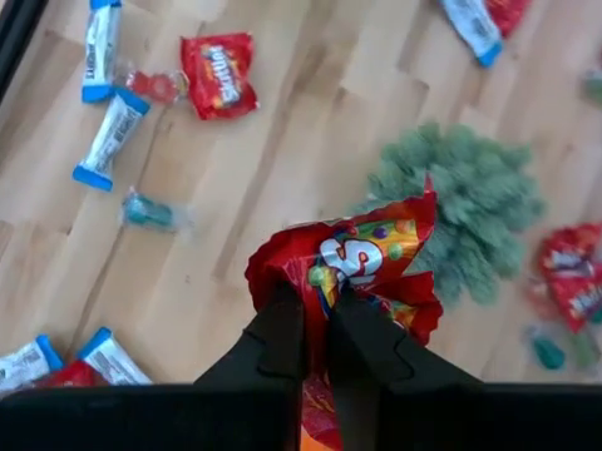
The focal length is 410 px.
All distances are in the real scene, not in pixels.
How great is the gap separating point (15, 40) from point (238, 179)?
8.73 inches

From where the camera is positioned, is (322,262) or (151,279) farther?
(151,279)

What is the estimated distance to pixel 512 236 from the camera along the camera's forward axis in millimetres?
295

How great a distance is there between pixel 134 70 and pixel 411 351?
0.374 m

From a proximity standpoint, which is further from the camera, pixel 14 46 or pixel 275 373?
pixel 14 46

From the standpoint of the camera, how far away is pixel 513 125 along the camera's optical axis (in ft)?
1.482

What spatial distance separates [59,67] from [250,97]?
0.562 feet

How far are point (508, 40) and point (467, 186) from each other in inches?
10.07

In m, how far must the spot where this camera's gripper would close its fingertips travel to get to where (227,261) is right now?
0.283

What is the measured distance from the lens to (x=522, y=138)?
45.4 cm

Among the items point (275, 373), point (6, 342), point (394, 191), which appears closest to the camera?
point (275, 373)

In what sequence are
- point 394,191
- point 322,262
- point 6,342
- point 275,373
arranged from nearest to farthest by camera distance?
point 275,373, point 322,262, point 394,191, point 6,342

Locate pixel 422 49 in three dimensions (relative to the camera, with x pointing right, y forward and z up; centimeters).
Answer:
(12.4, 42.8, 18.2)

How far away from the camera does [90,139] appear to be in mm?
354

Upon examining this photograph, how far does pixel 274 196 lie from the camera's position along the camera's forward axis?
0.392 metres

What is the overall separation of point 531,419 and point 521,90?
0.497 meters

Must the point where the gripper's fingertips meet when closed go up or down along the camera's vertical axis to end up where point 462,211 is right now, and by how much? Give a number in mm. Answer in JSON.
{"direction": "up", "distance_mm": 30}

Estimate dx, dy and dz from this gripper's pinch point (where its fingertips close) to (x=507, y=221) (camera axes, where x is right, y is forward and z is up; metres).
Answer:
(0.141, 0.184, 0.023)

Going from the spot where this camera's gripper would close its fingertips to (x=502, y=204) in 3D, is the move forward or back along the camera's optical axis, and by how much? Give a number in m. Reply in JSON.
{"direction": "forward", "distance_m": 0.184}

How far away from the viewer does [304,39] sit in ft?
1.311

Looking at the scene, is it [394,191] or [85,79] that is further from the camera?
[85,79]

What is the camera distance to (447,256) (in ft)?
1.012

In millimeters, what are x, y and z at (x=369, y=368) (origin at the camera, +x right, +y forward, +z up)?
(11, 64, -23)

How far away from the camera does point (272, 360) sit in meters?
0.065

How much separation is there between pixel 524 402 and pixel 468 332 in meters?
0.443

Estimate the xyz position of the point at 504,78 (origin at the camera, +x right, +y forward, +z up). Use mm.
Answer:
(218, 449, 158)

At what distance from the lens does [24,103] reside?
1.120ft
